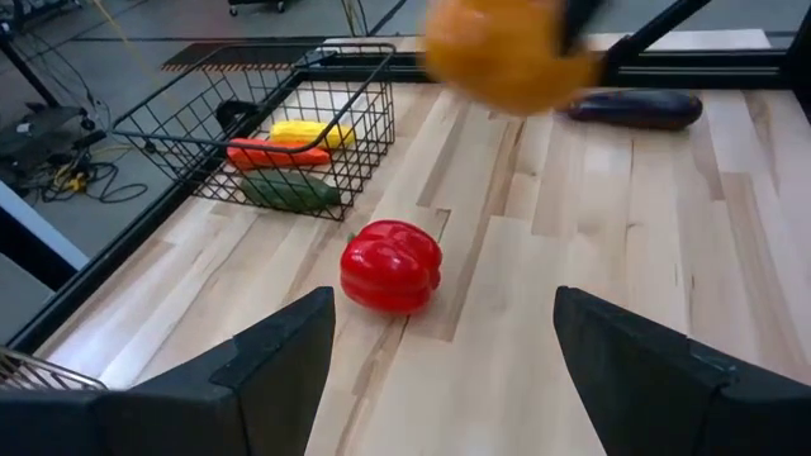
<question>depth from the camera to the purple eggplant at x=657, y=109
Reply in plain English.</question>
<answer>The camera is separated from the purple eggplant at x=657, y=109 by 48.1 centimetres.</answer>
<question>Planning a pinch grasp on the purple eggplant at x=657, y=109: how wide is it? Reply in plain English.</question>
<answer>Edge to edge, the purple eggplant at x=657, y=109 spans 4.5 centimetres.</answer>
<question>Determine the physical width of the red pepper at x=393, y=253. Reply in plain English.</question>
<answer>The width across the red pepper at x=393, y=253 works out to 8.3 centimetres.</answer>
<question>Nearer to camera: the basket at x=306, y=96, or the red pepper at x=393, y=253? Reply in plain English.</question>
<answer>In the depth comparison of the basket at x=306, y=96 and the red pepper at x=393, y=253, the closer one is the red pepper.</answer>
